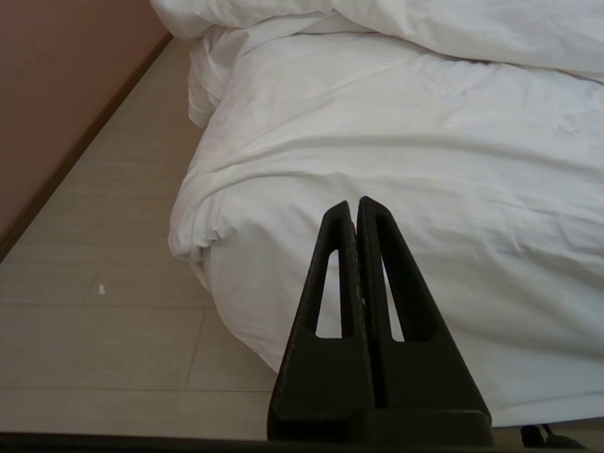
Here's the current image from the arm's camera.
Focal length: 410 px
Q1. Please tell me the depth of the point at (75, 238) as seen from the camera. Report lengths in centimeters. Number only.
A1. 111.8

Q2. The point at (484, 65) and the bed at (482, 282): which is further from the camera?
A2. point at (484, 65)

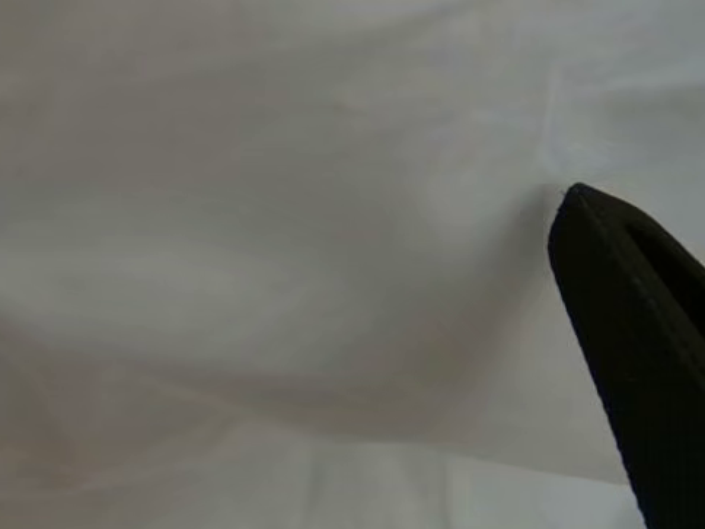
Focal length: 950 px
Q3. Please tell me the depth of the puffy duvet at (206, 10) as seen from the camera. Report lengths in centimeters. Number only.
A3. 11.0

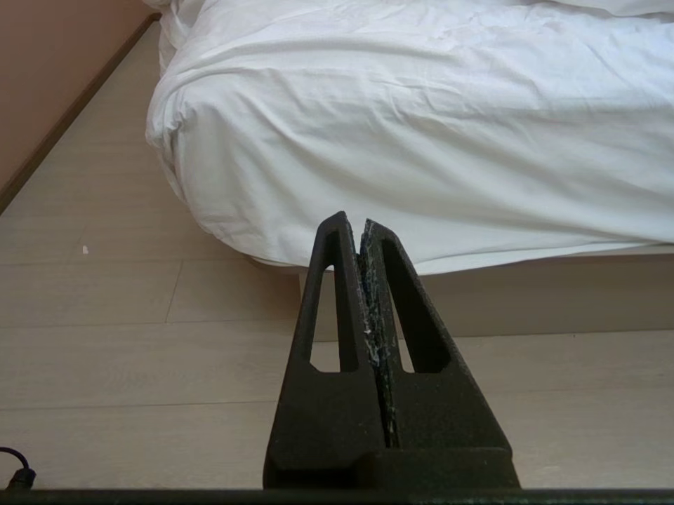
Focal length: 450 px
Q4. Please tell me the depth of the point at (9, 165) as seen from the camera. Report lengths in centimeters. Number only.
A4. 129.7

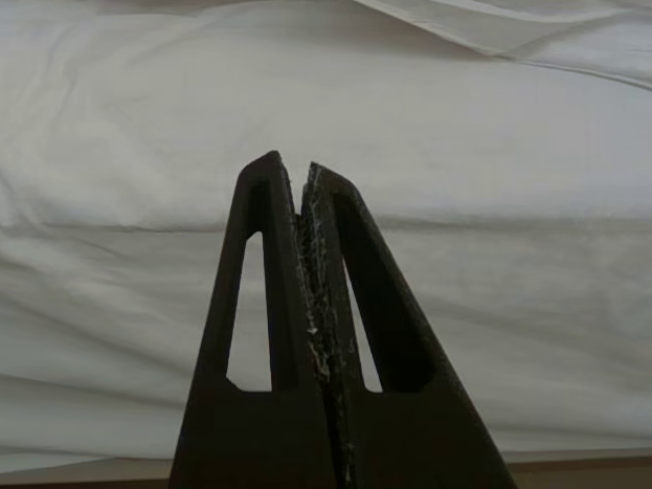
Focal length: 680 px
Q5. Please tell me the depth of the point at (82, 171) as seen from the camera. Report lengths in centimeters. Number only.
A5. 35.7

